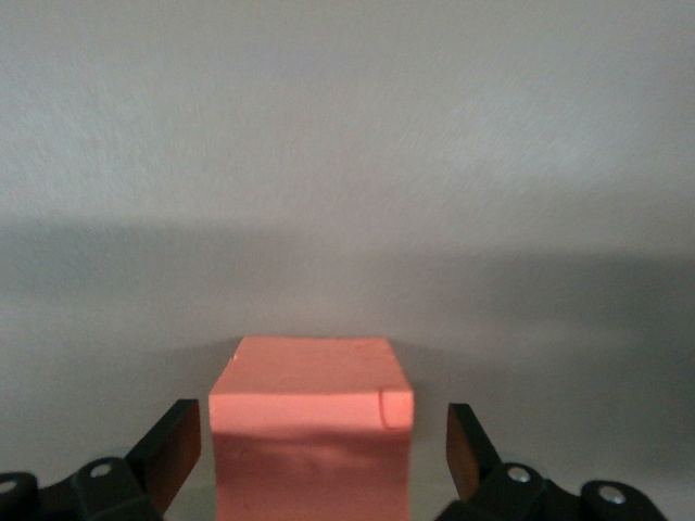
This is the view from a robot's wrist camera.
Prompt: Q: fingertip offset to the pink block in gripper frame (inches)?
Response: It's 0.1 inches to the left, 0.8 inches up and 1.4 inches back.

